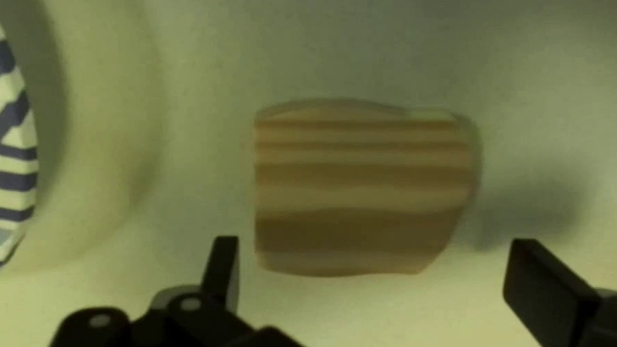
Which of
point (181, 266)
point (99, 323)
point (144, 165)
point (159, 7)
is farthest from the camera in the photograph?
point (181, 266)

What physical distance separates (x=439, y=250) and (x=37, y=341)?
0.163m

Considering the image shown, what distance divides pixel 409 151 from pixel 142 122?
0.081m

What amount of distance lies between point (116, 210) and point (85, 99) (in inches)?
1.55

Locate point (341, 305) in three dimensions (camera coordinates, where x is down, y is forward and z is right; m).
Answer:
(0.051, 0.194, 0.013)

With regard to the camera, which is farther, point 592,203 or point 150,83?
point 592,203

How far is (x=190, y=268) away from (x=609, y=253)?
15.0 centimetres

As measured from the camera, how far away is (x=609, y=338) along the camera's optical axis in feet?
0.322

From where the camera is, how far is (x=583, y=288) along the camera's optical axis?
0.130 metres

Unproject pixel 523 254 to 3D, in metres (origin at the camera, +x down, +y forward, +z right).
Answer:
(0.024, 0.152, 0.063)

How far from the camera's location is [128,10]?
0.443 ft

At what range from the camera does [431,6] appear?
0.138 meters

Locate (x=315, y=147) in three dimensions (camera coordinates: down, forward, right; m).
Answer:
(-0.008, 0.155, 0.002)

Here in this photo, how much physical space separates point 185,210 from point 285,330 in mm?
68

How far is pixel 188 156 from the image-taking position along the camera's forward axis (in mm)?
158

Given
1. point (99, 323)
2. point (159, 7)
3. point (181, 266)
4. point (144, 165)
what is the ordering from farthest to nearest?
point (181, 266), point (144, 165), point (159, 7), point (99, 323)

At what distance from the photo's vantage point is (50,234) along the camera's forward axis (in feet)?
0.560

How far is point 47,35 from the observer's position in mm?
139

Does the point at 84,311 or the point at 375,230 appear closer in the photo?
the point at 84,311

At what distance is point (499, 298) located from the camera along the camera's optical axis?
195 mm

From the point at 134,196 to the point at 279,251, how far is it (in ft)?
0.172

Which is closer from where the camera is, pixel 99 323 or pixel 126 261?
pixel 99 323

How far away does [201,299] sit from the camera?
11.4 centimetres
